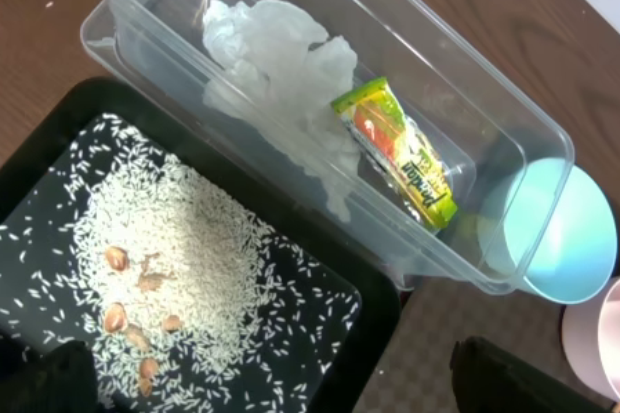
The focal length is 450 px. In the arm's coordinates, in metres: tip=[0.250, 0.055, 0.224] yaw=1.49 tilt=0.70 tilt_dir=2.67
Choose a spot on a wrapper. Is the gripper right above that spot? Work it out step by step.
Wrapper: at (406, 155)
Going straight down, the gripper lands at: (166, 309)
Error right in the image ≈ 0.183 m
Error up in the image ≈ 0.122 m
Image right, in the arm's axes = (cos(yaw), sin(yaw)) = (cos(1.49), sin(1.49)) = (0.081, 0.997)
Image up, in the arm's axes = (-sin(yaw), cos(yaw)) = (-0.997, 0.081)
Move = error right × image right + error up × image up = 0.183 × (0.081, 0.997) + 0.122 × (-0.997, 0.081) = (-0.107, 0.192) m
Goal = tip + move = (0.250, 0.055) + (-0.107, 0.192) = (0.143, 0.247) m
Distance to move = √((-0.107)² + 0.192²) = 0.220 m
Lined up (within 0.02 m)? 0.220 ≥ 0.02, so no
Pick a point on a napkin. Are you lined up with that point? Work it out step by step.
Napkin: at (275, 50)
Going straight down, the gripper lands at: (166, 309)
Error right in the image ≈ 0.067 m
Error up in the image ≈ 0.190 m
Image right, in the arm's axes = (cos(yaw), sin(yaw)) = (cos(1.49), sin(1.49)) = (0.081, 0.997)
Image up, in the arm's axes = (-sin(yaw), cos(yaw)) = (-0.997, 0.081)
Move = error right × image right + error up × image up = 0.067 × (0.081, 0.997) + 0.190 × (-0.997, 0.081) = (-0.184, 0.082) m
Goal = tip + move = (0.250, 0.055) + (-0.184, 0.082) = (0.066, 0.137) m
Distance to move = √((-0.184)² + 0.082²) = 0.201 m
Lined up (within 0.02 m)? 0.201 ≥ 0.02, so no
